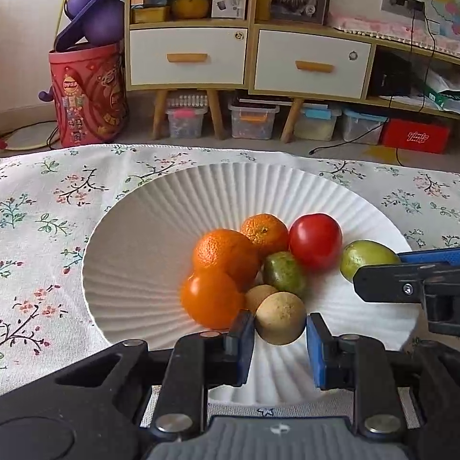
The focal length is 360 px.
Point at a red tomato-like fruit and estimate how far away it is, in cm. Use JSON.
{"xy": [315, 233], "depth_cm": 23.2}
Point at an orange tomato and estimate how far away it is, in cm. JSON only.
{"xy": [209, 296], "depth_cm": 18.6}
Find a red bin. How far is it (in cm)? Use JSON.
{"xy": [88, 77], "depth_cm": 92.2}
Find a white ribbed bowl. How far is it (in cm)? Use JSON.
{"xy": [141, 246], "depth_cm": 22.4}
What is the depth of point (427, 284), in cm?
11.0
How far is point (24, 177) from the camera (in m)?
0.288
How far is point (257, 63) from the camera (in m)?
0.991
